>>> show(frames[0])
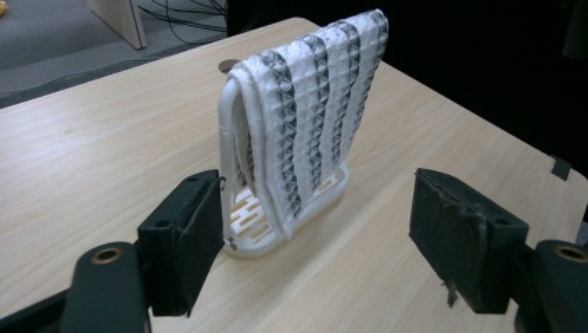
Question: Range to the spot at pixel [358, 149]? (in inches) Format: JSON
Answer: {"value_in": 16.1}

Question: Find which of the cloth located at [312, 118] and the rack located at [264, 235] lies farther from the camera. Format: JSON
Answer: {"value": "rack"}

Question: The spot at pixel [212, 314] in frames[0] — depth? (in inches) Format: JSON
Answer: {"value_in": 10.0}

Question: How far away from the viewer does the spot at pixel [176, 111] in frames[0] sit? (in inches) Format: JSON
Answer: {"value_in": 16.0}

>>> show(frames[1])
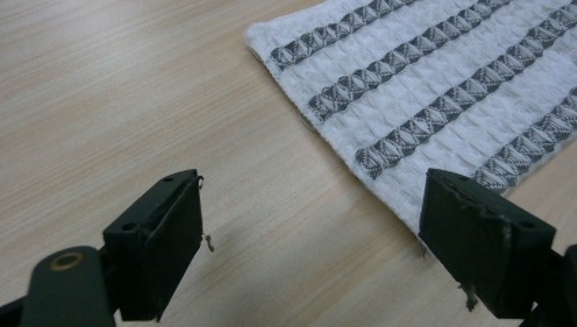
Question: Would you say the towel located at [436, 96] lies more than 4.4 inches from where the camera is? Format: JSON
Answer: {"value": true}

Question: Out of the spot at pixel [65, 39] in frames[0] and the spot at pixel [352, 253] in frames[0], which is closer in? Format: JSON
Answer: {"value": "spot at pixel [352, 253] in frames[0]"}

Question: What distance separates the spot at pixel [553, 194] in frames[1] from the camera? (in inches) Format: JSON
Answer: {"value_in": 5.0}

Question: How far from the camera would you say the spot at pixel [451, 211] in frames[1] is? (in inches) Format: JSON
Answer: {"value_in": 3.1}

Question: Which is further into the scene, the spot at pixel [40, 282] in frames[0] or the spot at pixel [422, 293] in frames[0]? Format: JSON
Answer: {"value": "spot at pixel [422, 293] in frames[0]"}

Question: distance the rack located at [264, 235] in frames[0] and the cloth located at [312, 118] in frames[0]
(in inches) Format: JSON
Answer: {"value_in": 5.5}

